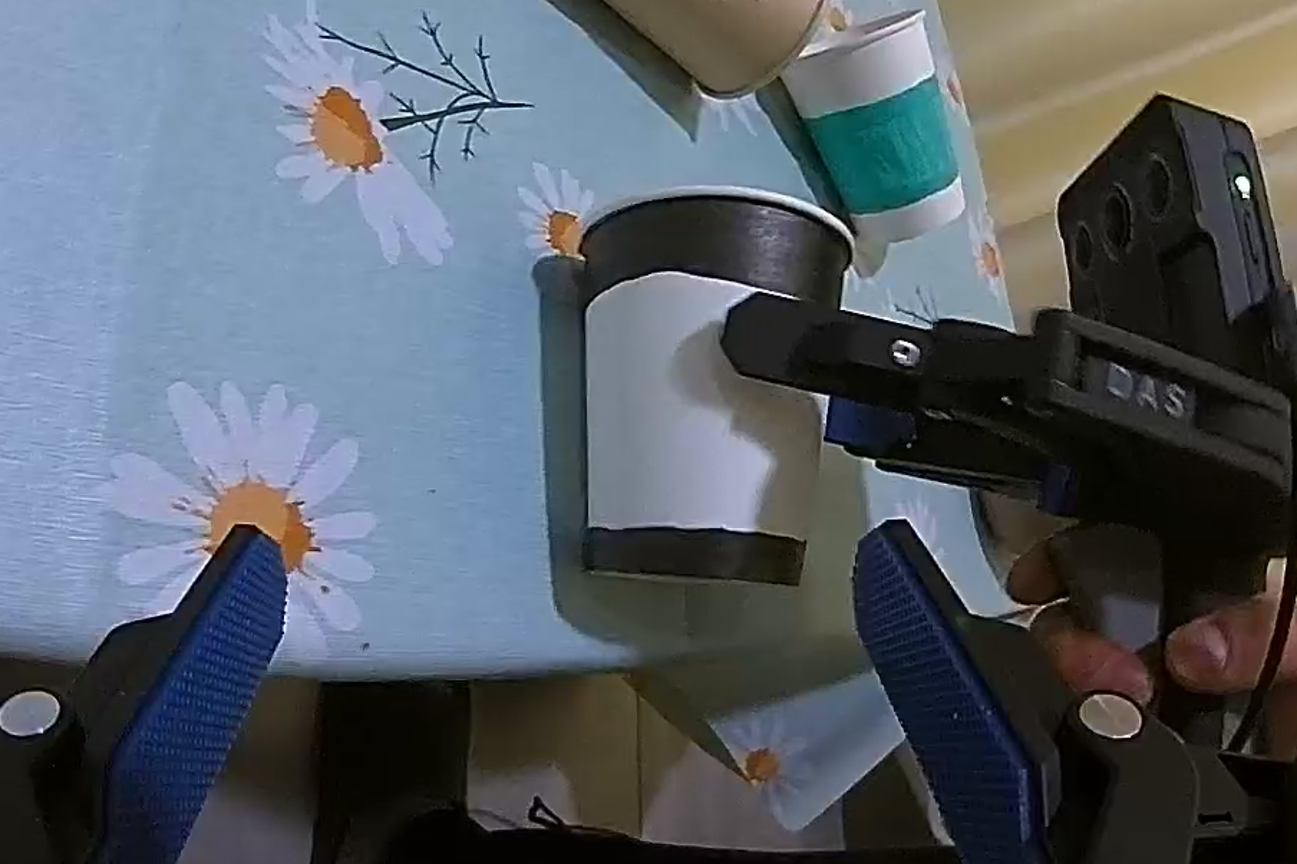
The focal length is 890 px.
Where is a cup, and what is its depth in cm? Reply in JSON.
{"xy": [702, 462], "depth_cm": 19.8}
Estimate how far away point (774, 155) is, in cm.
36.6
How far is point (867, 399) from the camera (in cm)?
18.6
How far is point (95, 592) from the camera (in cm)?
13.9
